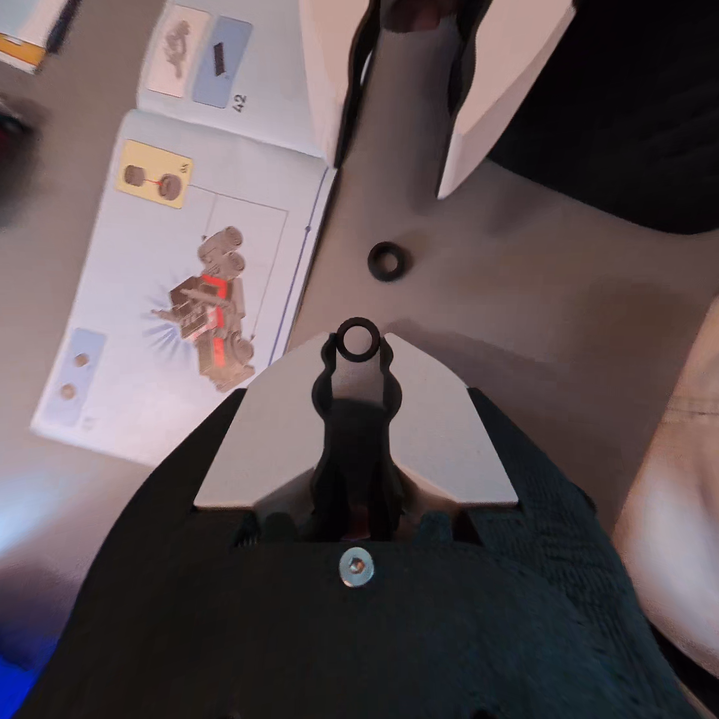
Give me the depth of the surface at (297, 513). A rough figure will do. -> 0.07 m
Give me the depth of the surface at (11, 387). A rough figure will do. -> 0.18 m
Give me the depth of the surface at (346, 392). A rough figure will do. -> 0.17 m
